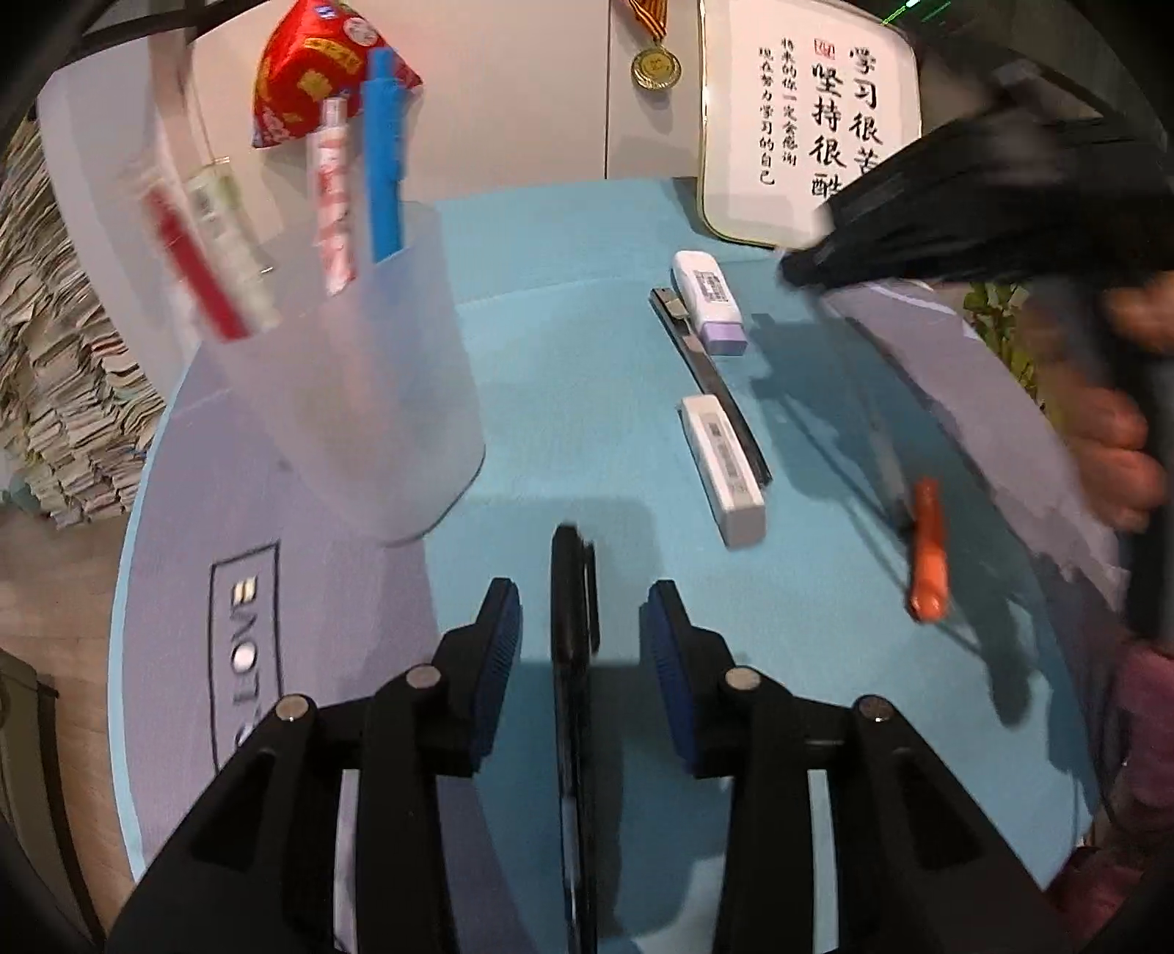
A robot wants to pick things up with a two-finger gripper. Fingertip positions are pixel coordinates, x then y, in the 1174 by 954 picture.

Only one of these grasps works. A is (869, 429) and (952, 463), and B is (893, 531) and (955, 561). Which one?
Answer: B

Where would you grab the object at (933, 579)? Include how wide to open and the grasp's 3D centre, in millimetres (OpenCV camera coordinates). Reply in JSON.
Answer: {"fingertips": [[893, 531], [954, 558]], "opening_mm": 36, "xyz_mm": [137, 27, 145]}

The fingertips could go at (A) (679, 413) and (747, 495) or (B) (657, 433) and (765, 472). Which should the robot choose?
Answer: B

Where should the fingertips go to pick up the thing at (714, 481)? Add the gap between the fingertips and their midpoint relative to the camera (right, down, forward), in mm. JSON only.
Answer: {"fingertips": [[671, 472], [763, 460]], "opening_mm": 39, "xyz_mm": [49, -5, 166]}

